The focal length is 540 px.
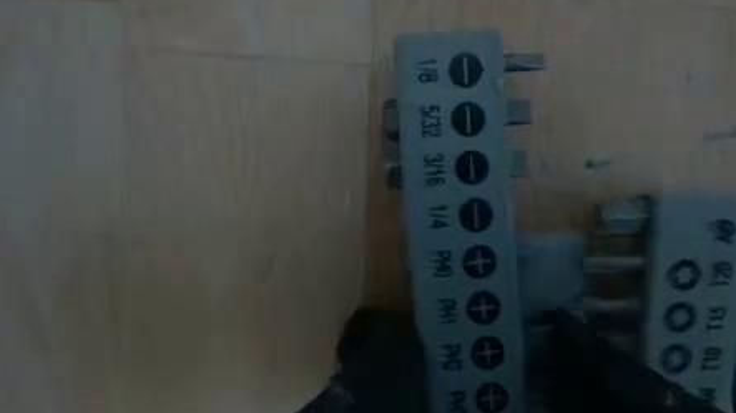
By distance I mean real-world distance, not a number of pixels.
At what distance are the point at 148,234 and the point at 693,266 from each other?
0.092 meters

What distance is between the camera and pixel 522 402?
0.086m

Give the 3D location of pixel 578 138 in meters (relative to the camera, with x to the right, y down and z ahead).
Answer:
(0.039, -0.012, 0.096)

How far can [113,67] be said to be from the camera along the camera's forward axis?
0.296ft

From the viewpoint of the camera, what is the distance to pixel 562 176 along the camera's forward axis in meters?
0.097

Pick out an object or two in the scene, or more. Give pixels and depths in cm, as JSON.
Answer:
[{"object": "grey bit holder strip", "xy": [466, 272], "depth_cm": 8.4}, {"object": "wooden counter", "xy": [143, 188], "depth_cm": 9.3}]

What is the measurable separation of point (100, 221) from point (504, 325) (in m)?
0.068

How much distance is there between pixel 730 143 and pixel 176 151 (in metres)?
0.101

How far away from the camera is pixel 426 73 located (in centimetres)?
8.3

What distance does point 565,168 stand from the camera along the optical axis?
97mm

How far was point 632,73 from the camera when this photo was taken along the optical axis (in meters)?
0.095

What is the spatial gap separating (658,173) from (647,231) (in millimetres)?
16

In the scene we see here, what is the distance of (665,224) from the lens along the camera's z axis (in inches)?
3.35

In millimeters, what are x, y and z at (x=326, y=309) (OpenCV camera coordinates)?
(-7, 19, 98)

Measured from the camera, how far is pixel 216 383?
99mm
